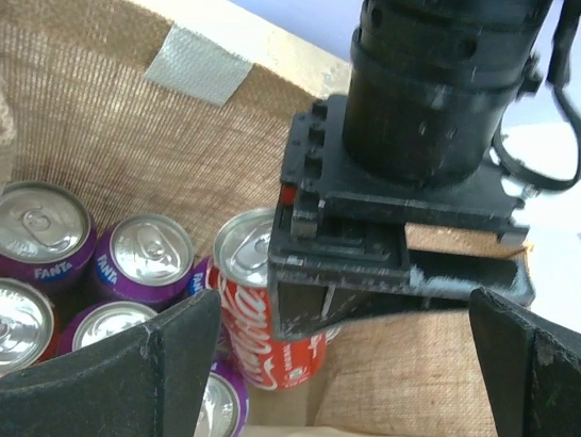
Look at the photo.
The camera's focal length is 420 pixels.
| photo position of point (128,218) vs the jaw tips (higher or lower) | higher |
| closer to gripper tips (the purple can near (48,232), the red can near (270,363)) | red can |
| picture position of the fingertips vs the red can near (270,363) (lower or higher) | higher |
